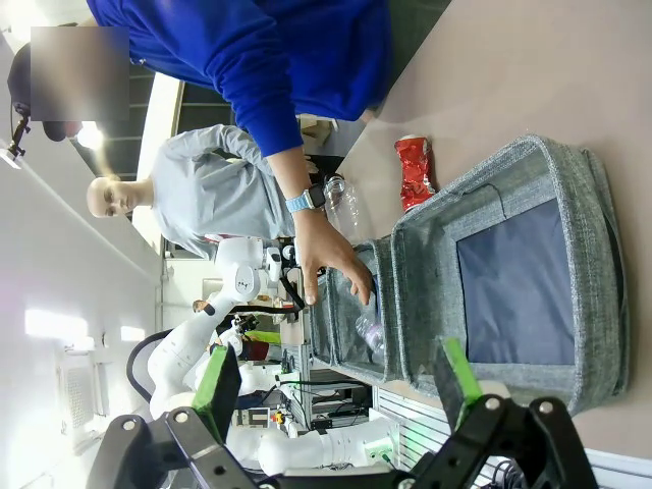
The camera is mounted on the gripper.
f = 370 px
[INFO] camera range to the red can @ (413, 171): 54.3 centimetres.
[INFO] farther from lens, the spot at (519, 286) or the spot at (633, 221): The spot at (519, 286).
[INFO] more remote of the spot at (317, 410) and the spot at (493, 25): The spot at (317, 410).
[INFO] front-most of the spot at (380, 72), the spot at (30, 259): The spot at (380, 72).
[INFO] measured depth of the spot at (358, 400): 241.4 centimetres.
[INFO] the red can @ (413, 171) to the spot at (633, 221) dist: 35.3 centimetres.
